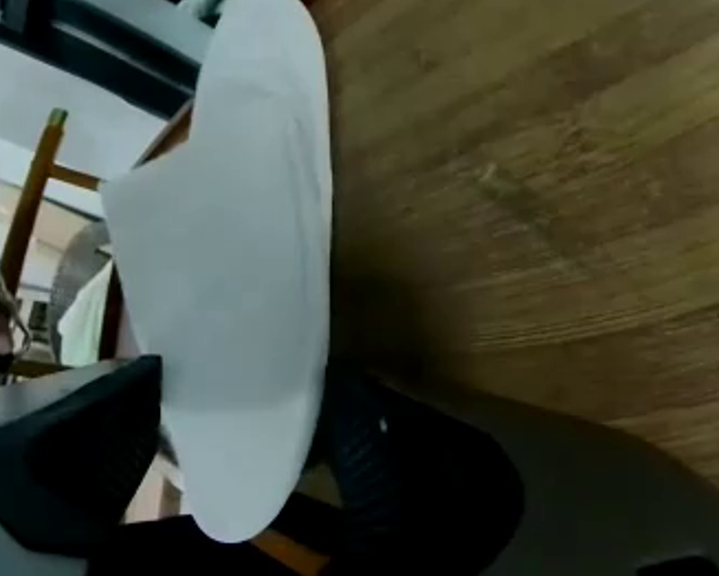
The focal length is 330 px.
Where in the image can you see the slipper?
(247, 236)

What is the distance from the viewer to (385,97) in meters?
0.132

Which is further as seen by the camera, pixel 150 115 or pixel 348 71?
pixel 150 115

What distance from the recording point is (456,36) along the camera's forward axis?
0.373 ft

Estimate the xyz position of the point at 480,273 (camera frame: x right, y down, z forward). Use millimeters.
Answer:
(37, -3, 107)

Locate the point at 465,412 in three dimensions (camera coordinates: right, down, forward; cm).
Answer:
(3.3, 3.8, 10.9)

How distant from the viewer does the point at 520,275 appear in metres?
0.100

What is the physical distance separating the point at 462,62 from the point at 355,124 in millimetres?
53

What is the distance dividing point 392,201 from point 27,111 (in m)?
0.857

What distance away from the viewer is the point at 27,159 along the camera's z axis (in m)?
0.469

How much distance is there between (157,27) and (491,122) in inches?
43.73

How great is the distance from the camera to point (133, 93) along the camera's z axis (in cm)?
62.8

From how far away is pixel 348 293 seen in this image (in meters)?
0.137

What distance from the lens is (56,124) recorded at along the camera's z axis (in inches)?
9.64

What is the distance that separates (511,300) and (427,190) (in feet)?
0.150

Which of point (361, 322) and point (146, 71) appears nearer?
point (361, 322)

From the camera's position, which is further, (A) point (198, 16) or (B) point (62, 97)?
(A) point (198, 16)

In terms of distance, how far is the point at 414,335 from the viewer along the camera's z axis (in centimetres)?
11.9
